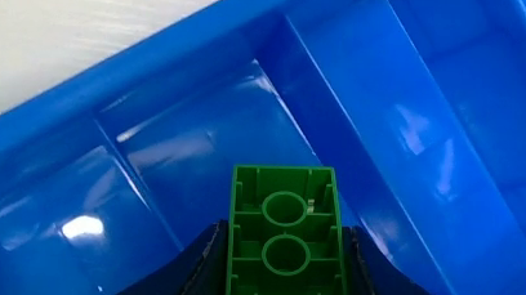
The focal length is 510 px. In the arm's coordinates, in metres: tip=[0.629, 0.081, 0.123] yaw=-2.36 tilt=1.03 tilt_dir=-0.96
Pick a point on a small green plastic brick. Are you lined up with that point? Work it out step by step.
Small green plastic brick: pixel (282, 229)
Going straight down, the gripper lands at: (288, 234)
Offset right in the image ≈ -0.004 m
Offset up in the image ≈ 0.001 m
Image right, in the arm's axes = (cos(yaw), sin(yaw)) = (cos(-2.36), sin(-2.36)) = (-0.710, -0.704)
Image up, in the arm's axes = (-sin(yaw), cos(yaw)) = (0.704, -0.710)
Move = offset right * image right + offset up * image up = -0.004 * (-0.710, -0.704) + 0.001 * (0.704, -0.710) = (0.004, 0.002) m
Target = tip + move = (0.629, 0.081) + (0.004, 0.002) = (0.633, 0.083) m
Distance to move = sqrt(0.004^2 + 0.002^2) = 0.004 m
Lined up (within 0.02 m)? 0.004 < 0.02, so yes
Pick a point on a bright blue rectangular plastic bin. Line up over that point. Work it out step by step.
Bright blue rectangular plastic bin: pixel (453, 81)
Going straight down, the gripper lands at: (288, 234)
Offset right in the image ≈ 0.107 m
Offset up in the image ≈ 0.081 m
Image right, in the arm's axes = (cos(yaw), sin(yaw)) = (cos(-2.36), sin(-2.36)) = (-0.710, -0.704)
Image up, in the arm's axes = (-sin(yaw), cos(yaw)) = (0.704, -0.710)
Move = offset right * image right + offset up * image up = 0.107 * (-0.710, -0.704) + 0.081 * (0.704, -0.710) = (-0.019, -0.133) m
Target = tip + move = (0.629, 0.081) + (-0.019, -0.133) = (0.610, -0.052) m
Distance to move = sqrt((-0.019)^2 + (-0.133)^2) = 0.134 m
Already lined up (within 0.02 m)? 0.134 >= 0.02, so no
